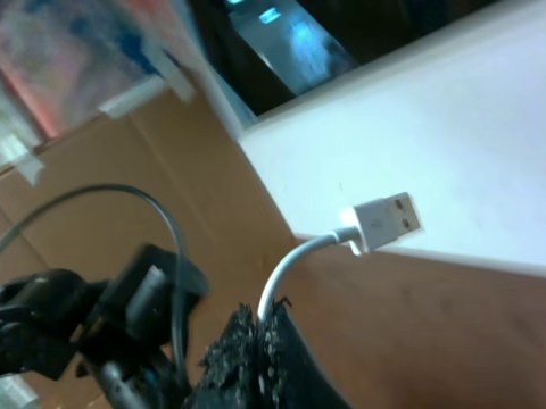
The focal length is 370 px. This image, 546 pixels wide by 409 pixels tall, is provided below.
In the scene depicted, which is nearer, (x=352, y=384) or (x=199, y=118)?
(x=352, y=384)

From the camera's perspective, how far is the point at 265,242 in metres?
1.155

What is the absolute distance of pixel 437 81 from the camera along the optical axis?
20.78 inches

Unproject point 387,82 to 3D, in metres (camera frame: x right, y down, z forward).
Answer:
(0.179, -0.193, 0.592)

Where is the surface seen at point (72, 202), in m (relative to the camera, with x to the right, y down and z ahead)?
(-0.502, -0.004, 0.887)

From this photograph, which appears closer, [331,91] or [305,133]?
[331,91]

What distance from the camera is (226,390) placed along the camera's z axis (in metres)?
0.061

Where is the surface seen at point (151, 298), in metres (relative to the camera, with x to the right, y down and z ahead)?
(-0.095, 0.074, 0.284)

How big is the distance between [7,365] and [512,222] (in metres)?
0.641

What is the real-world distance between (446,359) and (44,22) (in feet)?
3.590

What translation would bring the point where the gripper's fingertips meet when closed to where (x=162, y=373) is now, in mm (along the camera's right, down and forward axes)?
(-82, 101, 194)

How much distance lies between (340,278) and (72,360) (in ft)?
2.092

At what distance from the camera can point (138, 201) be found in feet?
3.162

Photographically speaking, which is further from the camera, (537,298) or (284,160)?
(284,160)

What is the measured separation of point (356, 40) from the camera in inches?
25.46

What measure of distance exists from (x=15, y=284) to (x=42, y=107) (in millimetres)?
720

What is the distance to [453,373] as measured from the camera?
50.3 centimetres

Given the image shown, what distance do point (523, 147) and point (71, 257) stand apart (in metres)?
0.937

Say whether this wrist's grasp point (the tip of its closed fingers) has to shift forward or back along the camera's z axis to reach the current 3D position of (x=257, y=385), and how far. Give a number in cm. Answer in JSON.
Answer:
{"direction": "back", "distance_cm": 3.2}

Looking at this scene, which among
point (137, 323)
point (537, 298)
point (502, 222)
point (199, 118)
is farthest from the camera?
point (199, 118)

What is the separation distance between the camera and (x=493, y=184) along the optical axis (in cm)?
55.6

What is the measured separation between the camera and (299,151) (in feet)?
2.949

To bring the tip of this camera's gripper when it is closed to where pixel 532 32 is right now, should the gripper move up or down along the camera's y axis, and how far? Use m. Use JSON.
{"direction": "up", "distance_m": 0.220}

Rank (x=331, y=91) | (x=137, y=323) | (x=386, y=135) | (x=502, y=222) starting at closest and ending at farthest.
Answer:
(x=137, y=323) < (x=502, y=222) < (x=386, y=135) < (x=331, y=91)

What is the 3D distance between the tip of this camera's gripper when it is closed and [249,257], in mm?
1043

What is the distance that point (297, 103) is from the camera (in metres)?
0.841

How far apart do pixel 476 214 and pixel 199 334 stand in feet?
2.248
